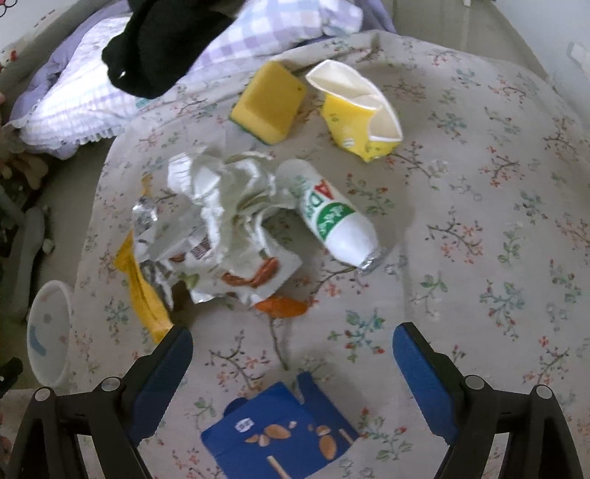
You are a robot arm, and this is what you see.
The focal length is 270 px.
The scene depth at the spot at pixel x=369, y=72 is 0.30 metres.
The spot at pixel x=283, y=21 has a depth from the camera of 0.24 metres.
From the spot at pixel x=159, y=202 to the spot at pixel x=369, y=72 it is 0.32 metres.
Looking at the spot at pixel x=260, y=377 and the spot at pixel x=107, y=65, what sits nearer the lens is the spot at pixel x=260, y=377.
Relative to the camera, the spot at pixel x=242, y=33 sits at a depth of 0.26 metres.
The 3D distance between the spot at pixel x=260, y=377 and the spot at pixel x=283, y=21 comes to 0.37 metres.
